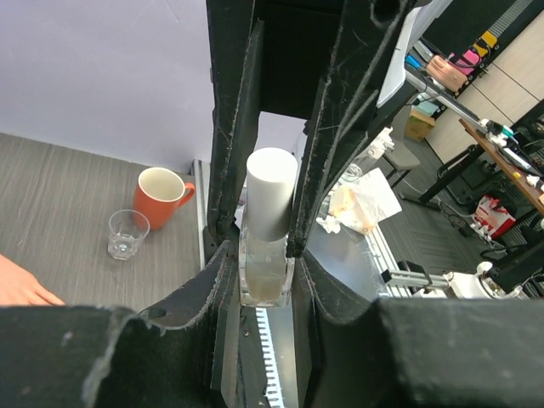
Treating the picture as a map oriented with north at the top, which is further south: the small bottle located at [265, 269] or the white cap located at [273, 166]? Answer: the small bottle
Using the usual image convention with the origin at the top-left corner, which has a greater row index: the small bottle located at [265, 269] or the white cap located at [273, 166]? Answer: the small bottle
